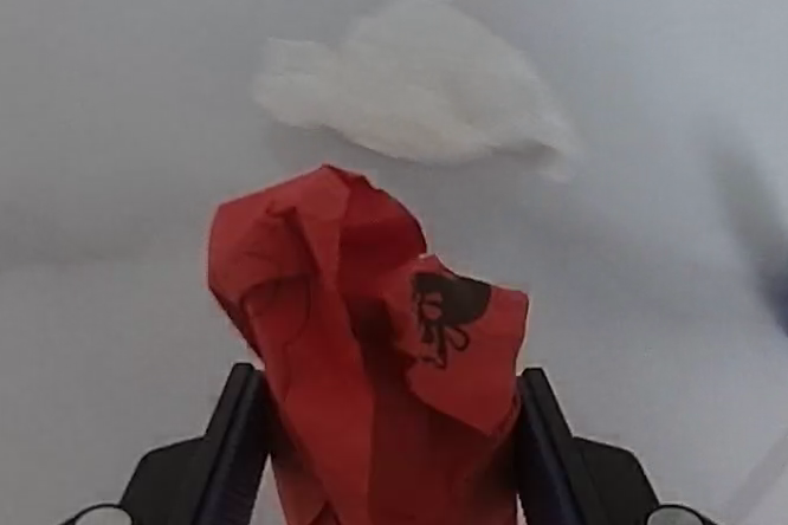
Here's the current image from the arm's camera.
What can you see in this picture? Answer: A crumpled red item with a black print between two dark gripper fingers, a thin white crumpled piece, and a blurry dark object at the right edge, all over a pale surface.
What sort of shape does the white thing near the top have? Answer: Irregular and crumpled, with uneven edges
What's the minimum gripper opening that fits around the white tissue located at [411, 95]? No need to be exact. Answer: 113 millimetres.
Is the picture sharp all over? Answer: No, it looks rather soft, and the object at the right edge is especially blurred.
